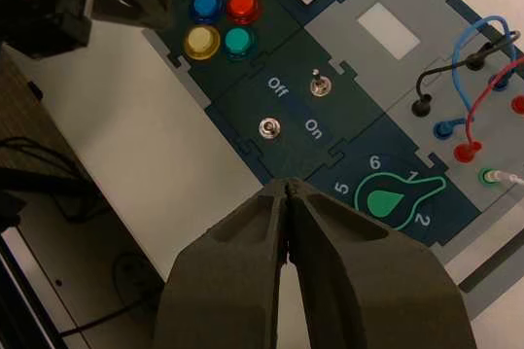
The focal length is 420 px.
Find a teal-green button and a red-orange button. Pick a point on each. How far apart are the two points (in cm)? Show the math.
Teal-green button: at (238, 36), depth ≈ 35.0 cm
Red-orange button: at (243, 4), depth ≈ 35.7 cm
Offset across the image ≈ 2.9 cm
Depth offset = 35.7 - 35.0 = 0.7 cm
Total distance = √(offset across the image² + depth offset²) = √(2.9² + 0.7²) = 3.0 cm
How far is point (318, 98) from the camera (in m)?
0.335
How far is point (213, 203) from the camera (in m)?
0.411
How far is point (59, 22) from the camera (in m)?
0.183
